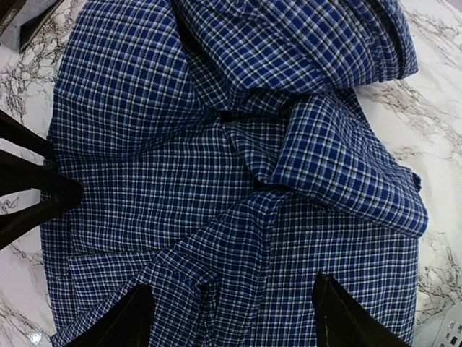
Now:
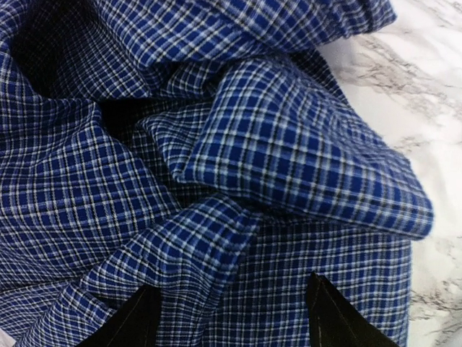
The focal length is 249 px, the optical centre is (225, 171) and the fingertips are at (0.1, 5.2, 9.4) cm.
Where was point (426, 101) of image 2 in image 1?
[424, 122]
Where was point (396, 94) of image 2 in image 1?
[401, 112]
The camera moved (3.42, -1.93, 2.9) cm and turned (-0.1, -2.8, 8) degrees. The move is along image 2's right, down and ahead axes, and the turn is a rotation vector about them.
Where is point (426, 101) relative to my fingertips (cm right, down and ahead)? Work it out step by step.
In image 1: (424, 122)
Lens distortion: too large to triangulate
Depth by eye ≈ 13.1 cm
Right of the camera ≈ 14.3 cm
Down from the camera ≈ -4.9 cm
From the fingertips = (right, down, depth) − fingertips = (14.3, -4.9, 13.1) − (0.1, 5.2, 9.4) = (14.2, -10.1, 3.7) cm
Would closing now pinch that exact spot? no
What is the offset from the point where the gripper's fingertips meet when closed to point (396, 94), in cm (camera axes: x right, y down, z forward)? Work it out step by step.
In image 1: (401, 112)
Lens distortion: too large to triangulate
Depth by eye ≈ 13.6 cm
Right of the camera ≈ 11.7 cm
Down from the camera ≈ -5.2 cm
From the fingertips = (right, down, depth) − fingertips = (11.7, -5.2, 13.6) − (0.1, 5.2, 9.4) = (11.6, -10.4, 4.2) cm
Would closing now pinch that exact spot? no
